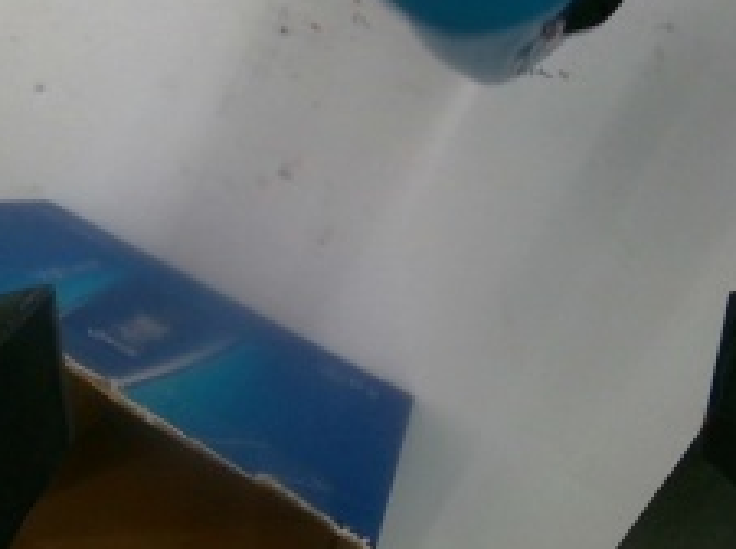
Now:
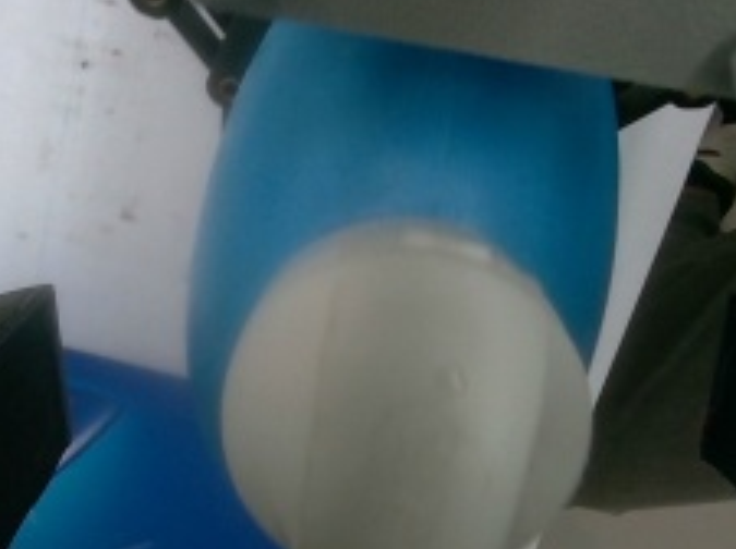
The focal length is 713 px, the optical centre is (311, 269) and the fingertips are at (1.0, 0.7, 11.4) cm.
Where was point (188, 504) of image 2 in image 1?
[298, 427]
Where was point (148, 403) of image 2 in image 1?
[269, 344]
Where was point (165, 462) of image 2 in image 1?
[280, 391]
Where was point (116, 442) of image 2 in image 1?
[241, 360]
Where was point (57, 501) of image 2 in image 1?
[191, 386]
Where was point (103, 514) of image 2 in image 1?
[228, 408]
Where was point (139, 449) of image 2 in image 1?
[260, 370]
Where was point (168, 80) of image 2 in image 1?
[354, 58]
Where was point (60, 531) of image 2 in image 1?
[192, 408]
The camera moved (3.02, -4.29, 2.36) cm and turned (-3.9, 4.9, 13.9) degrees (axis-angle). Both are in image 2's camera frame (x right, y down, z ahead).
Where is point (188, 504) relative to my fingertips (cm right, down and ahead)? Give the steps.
Match in image 1: (298, 427)
Lens distortion: small
Corrected for the turn = (298, 427) rotated by (3.9, -4.9, -13.9) degrees = (270, 383)
Shift in y = 383 − 504 = -121 px
Pixels from centre = 383 − 269 = 114 px
Depth = (focal length × move down − pixels from centre × move ahead) ÷ shift = (713 × (-4.29) − 114 × 2.36) ÷ (-121) = (-3058.77 − 269.04) ÷ (-121) = -3327.81 ÷ (-121) = 27.5 cm
Right of the camera = (x − centre x) × depth ÷ focal length = (188 − 311) × 27.5 ÷ 713 = -4.7 cm
Down from the camera = (y − centre y) × depth ÷ focal length = (504 − 269) × 27.5 ÷ 713 = 9.1 cm
From the fingertips = (right, down, depth) − fingertips = (-4.7, 9.1, 27.5) − (1.0, 0.7, 11.4) = (-5.7, 8.4, 16.1) cm
Is that point where the fingertips would close? no
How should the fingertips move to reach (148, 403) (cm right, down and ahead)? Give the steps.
Match in image 1: (269, 344)
Lens distortion: small
Corrected for the turn = (269, 344) rotated by (3.9, -4.9, -13.9) degrees = (222, 311)
Shift in y = 311 − 403 = -92 px
Pixels from centre = 311 − 269 = 42 px
Depth = (focal length × move down − pixels from centre × move ahead) ÷ shift = (713 × (-4.29) − 42 × 2.36) ÷ (-92) = (-3058.77 − 99.12) ÷ (-92) = -3157.89 ÷ (-92) = 34.3 cm
Right of the camera = (x − centre x) × depth ÷ focal length = (148 − 311) × 34.3 ÷ 713 = -7.8 cm
Down from the camera = (y − centre y) × depth ÷ focal length = (403 − 269) × 34.3 ÷ 713 = 6.4 cm
From the fingertips = (right, down, depth) − fingertips = (-7.8, 6.4, 34.3) − (1.0, 0.7, 11.4) = (-8.8, 5.7, 22.9) cm
Is that point where the fingertips would close? no
